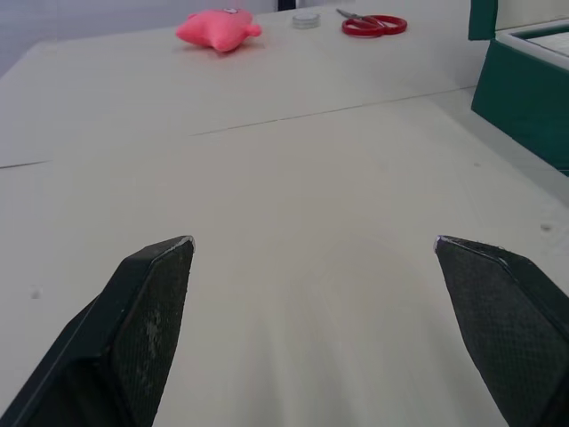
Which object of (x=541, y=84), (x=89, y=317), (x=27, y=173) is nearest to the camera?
(x=89, y=317)

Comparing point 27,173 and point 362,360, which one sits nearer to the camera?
point 362,360

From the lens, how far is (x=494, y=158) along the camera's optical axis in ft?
0.814

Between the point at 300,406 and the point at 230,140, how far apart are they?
8.63 inches

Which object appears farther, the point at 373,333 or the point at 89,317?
the point at 373,333

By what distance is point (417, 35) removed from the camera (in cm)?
45.7

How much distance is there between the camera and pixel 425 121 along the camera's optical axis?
0.294m

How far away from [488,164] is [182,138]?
9.60 inches

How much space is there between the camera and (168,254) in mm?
82

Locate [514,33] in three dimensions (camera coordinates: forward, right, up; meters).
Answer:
(0.256, 0.171, 0.135)

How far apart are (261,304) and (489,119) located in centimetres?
24.5

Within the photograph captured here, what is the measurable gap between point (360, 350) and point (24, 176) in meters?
0.297

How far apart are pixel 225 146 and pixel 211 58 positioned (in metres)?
0.226

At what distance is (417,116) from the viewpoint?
0.299 meters

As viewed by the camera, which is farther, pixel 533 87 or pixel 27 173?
pixel 27 173

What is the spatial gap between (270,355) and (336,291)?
45 mm

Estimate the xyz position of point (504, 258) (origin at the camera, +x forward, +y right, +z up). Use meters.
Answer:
(0.074, 0.047, -0.009)

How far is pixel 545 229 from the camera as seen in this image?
19.4 cm

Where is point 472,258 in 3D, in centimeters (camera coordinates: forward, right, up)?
(8.2, 4.5, -1.0)

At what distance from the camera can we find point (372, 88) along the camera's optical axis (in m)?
0.347

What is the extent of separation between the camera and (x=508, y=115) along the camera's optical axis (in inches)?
10.36

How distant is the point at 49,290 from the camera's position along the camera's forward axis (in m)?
0.192

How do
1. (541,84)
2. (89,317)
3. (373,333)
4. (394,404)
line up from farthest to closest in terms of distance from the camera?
(541,84) > (373,333) > (394,404) > (89,317)
